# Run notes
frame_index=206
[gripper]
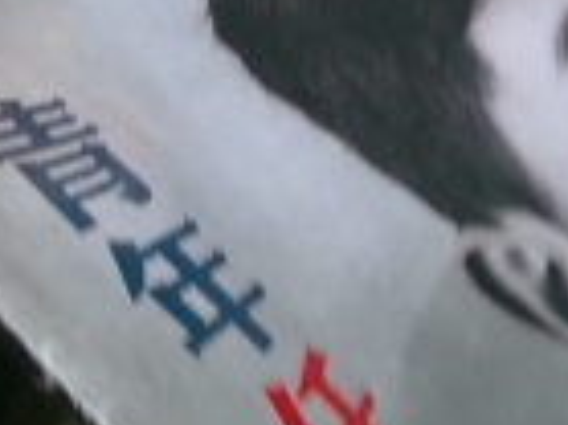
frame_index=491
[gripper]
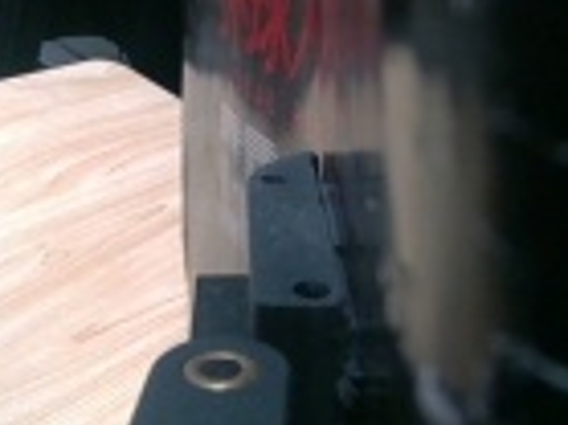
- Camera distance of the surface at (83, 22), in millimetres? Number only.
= 1771
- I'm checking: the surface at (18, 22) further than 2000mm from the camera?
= Nope.
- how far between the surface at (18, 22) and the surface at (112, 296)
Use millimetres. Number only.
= 1243
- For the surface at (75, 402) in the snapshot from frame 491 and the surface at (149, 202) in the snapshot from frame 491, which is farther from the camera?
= surface at (149, 202) in the snapshot from frame 491
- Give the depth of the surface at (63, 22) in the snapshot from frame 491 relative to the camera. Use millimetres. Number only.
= 1720
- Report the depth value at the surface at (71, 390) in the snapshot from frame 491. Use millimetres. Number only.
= 433
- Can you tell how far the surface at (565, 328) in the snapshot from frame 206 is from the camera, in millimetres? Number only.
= 102
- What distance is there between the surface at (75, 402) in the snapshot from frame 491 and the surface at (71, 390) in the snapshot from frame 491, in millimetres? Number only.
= 8
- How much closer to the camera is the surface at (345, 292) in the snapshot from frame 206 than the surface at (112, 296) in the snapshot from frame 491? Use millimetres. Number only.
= 403
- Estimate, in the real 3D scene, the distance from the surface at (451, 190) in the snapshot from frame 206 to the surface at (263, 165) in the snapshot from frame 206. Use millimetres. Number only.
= 23
